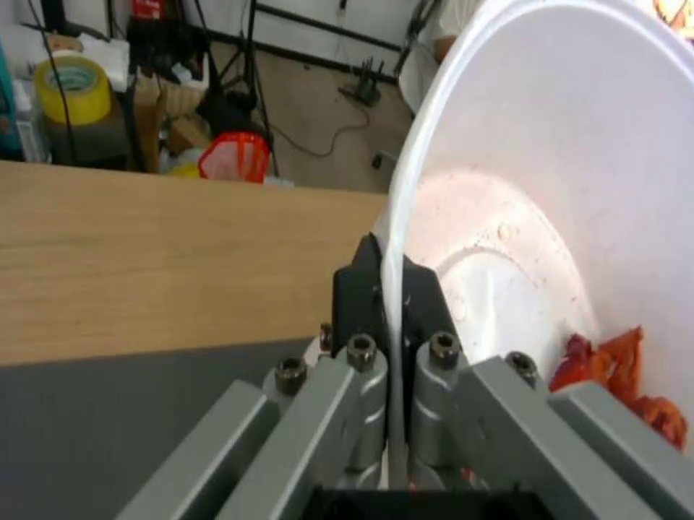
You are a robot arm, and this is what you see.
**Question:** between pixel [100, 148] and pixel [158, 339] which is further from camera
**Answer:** Pixel [100, 148]

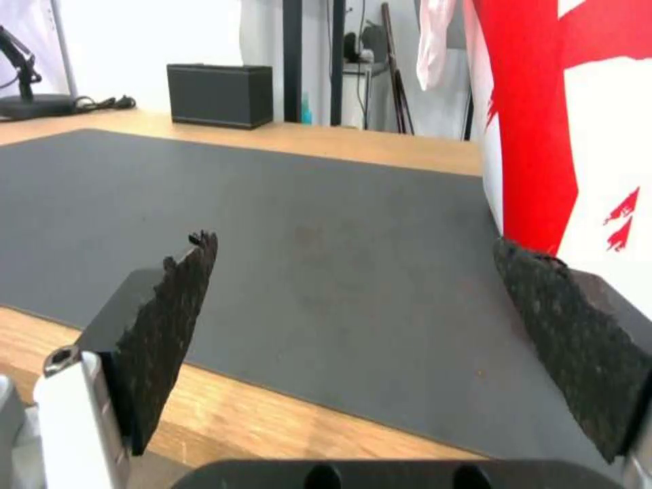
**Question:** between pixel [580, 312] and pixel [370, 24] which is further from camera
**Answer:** Pixel [370, 24]

